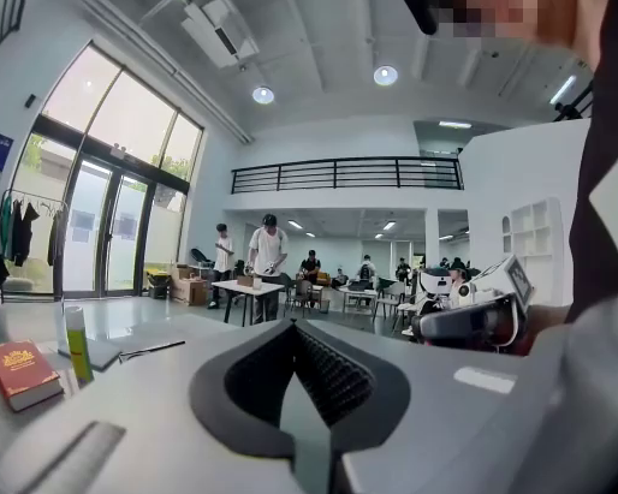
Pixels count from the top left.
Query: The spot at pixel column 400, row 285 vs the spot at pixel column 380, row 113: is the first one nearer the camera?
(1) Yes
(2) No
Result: (1)
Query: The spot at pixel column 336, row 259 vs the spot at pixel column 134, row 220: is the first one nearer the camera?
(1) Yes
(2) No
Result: (2)
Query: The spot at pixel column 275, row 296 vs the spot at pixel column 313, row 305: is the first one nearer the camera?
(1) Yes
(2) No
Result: (1)
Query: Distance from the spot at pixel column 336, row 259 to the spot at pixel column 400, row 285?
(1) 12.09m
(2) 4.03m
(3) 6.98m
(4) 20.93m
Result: (2)
